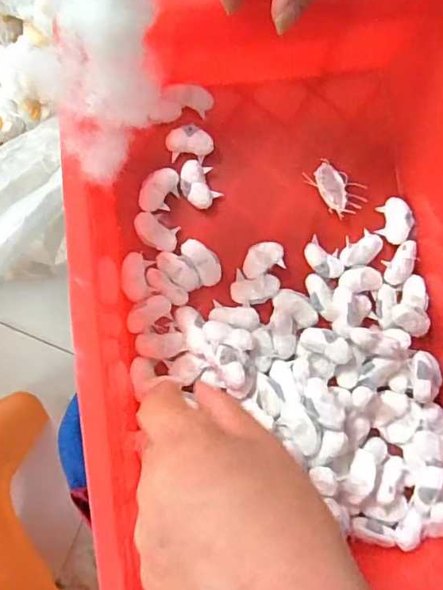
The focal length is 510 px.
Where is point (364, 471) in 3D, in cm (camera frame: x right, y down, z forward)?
(9.0, 10.7, 34.9)

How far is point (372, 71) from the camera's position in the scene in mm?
361

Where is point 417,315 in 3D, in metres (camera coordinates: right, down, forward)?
(0.131, 0.008, 0.353)

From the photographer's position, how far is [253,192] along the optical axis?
36.3cm

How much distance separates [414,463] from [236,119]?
266 millimetres

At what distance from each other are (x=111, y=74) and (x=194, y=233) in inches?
6.42

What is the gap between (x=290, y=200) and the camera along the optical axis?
36.6 cm

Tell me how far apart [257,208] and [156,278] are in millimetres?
89

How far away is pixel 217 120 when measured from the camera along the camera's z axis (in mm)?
356

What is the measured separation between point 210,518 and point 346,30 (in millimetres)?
291

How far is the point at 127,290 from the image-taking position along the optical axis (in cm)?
34.6

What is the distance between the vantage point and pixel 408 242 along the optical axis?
1.199 feet

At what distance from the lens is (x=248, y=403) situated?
337 mm

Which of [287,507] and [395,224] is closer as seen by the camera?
[287,507]

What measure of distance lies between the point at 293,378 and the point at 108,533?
0.478ft

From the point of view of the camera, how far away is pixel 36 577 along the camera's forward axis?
1.767 ft

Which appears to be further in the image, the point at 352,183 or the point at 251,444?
the point at 352,183

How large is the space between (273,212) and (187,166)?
0.231 feet

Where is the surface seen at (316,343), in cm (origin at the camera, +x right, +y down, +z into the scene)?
(6.2, 2.7, 34.5)

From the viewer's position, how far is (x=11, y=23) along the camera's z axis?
62.6cm
